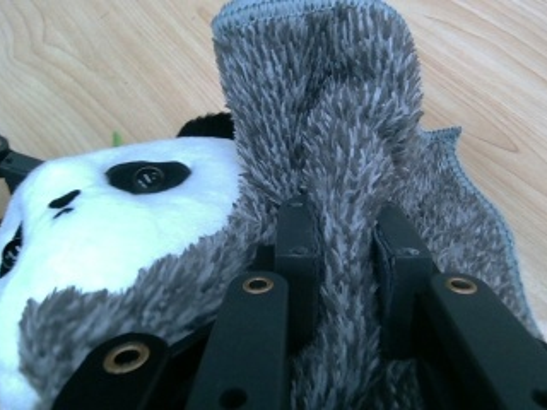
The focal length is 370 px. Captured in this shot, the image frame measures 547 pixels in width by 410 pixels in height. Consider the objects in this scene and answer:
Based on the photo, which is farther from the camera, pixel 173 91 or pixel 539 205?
pixel 173 91

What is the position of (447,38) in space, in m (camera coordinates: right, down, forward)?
(0.116, -0.111, 0.237)

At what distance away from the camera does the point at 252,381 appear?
0.050 metres

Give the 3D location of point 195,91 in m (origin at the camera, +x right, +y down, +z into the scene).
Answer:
(-0.053, -0.078, 0.261)

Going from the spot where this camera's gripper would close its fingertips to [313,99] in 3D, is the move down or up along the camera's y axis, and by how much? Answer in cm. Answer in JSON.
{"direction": "up", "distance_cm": 3.6}

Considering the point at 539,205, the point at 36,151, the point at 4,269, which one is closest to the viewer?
the point at 4,269

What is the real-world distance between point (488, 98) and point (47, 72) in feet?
1.036

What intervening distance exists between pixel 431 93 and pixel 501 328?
0.200 meters

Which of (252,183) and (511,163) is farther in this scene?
(511,163)

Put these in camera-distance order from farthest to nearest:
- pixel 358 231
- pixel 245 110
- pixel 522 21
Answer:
pixel 522 21, pixel 245 110, pixel 358 231

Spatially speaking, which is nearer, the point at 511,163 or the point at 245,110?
the point at 245,110

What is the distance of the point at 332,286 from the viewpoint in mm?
81

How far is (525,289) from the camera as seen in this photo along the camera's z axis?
0.562ft

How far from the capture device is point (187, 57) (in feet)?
0.902

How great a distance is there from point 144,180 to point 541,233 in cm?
19.0

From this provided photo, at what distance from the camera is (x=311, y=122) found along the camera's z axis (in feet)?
0.330

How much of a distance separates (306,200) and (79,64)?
0.897 feet

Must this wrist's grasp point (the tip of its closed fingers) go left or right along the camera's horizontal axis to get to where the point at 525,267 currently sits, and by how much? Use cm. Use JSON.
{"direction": "right", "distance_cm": 10.8}

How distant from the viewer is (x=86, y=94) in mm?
281

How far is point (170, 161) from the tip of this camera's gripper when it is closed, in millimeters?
65

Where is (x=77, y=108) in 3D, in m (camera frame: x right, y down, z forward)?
(-0.139, -0.069, 0.278)

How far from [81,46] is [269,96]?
10.38 inches

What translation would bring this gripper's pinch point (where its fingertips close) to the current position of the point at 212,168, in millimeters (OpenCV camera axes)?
(-38, -18, 12)

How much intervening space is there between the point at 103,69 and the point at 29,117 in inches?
2.44

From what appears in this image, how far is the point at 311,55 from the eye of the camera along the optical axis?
100 millimetres

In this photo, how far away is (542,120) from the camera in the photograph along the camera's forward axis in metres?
0.202

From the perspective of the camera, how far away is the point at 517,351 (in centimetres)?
5.1
